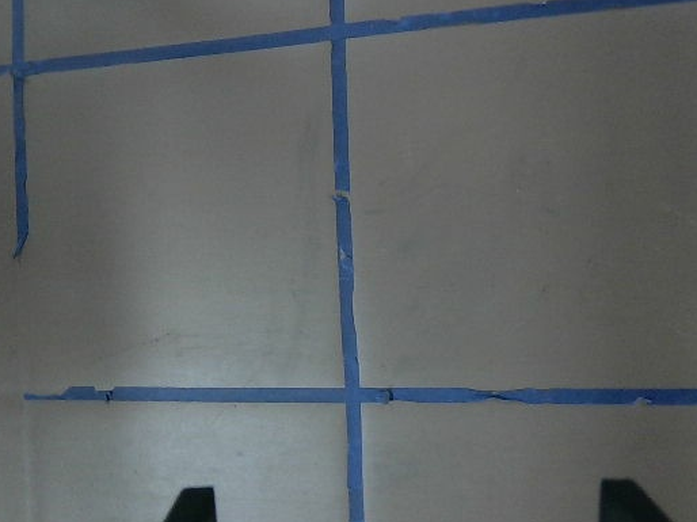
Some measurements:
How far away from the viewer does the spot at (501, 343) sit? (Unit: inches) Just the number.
15.5
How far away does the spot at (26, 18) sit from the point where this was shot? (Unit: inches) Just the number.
18.5
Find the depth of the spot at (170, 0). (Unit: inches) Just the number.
17.4
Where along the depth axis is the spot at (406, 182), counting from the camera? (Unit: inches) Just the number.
16.0
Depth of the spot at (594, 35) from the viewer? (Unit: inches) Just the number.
15.0
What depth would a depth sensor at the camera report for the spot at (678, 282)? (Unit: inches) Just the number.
14.6
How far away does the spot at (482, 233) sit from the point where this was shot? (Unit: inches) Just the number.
15.6
